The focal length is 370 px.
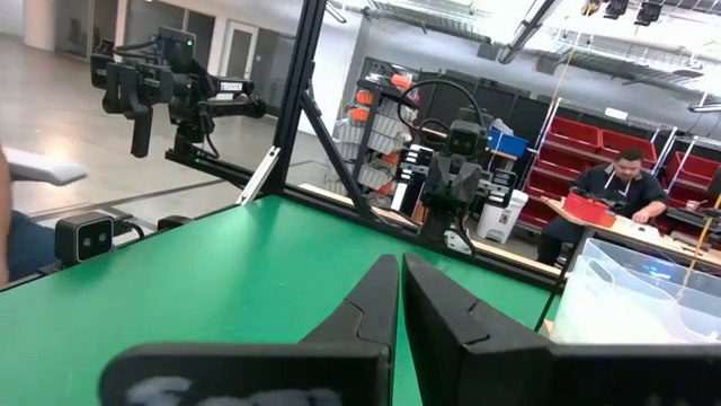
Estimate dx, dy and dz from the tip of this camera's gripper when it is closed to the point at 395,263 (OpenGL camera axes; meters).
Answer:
(-0.001, 0.003, 0.010)

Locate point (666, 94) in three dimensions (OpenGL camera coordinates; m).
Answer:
(3.241, 1.179, -3.852)

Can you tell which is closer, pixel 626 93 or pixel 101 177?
pixel 101 177

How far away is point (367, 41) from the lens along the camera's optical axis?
15.250ft

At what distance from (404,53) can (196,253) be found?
4.617 meters

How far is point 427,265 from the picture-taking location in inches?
3.77

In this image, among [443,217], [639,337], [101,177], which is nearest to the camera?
[639,337]

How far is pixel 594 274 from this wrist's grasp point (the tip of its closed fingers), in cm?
34.4

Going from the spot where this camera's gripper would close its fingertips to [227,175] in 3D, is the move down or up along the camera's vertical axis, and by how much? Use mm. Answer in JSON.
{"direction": "up", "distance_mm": 87}

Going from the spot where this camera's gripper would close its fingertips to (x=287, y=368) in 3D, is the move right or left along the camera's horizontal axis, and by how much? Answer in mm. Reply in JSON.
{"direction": "left", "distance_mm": 18}

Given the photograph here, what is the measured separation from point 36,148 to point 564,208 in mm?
3772

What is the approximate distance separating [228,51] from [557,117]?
3747 mm

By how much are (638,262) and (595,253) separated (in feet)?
0.293

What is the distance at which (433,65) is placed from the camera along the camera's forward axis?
14.835 ft

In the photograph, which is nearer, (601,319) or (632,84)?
(601,319)

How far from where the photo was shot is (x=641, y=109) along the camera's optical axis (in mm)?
3920

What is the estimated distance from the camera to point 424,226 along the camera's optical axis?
0.751 meters

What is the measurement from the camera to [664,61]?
3.640m

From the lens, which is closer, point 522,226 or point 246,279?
point 246,279

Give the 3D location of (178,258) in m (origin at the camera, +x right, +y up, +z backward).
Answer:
(-0.227, -0.067, -0.452)

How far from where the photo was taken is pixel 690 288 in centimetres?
41.3

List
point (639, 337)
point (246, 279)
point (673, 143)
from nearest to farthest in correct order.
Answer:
point (639, 337), point (246, 279), point (673, 143)

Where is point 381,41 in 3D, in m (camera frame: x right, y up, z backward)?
(0.247, 2.074, -4.619)

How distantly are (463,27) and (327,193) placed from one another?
423.6cm

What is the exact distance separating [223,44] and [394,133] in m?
2.831

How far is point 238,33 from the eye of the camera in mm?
4318

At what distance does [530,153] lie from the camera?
3.646m
